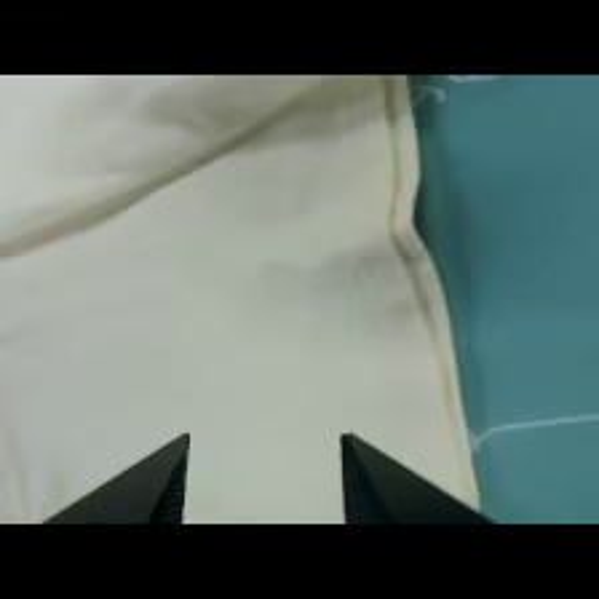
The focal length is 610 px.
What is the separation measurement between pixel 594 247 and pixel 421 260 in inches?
2.10

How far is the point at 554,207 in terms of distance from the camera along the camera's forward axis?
182 millimetres

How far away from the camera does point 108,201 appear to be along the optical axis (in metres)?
0.305

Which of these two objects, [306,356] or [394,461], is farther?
[306,356]

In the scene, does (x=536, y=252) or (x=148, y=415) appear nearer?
(x=536, y=252)

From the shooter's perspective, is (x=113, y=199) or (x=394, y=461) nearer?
(x=394, y=461)

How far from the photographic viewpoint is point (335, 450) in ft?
0.855

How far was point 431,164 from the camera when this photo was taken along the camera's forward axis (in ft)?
0.660

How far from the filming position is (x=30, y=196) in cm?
33.3

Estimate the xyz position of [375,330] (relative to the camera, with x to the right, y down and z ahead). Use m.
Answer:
(0.044, -0.001, 0.232)

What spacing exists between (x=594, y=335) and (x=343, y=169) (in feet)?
0.325

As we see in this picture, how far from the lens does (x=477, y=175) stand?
0.634 ft

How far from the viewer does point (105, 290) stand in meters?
0.329

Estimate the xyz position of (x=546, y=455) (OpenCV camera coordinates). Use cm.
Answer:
(9.6, 4.1, 20.5)

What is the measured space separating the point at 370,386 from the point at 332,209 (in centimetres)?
7.0

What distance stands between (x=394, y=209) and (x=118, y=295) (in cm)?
16.6

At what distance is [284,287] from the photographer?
0.833 feet

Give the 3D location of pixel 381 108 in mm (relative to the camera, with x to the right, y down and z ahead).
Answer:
(40, -75, 205)

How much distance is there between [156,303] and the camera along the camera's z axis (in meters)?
0.308

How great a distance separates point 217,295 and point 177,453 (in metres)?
0.117
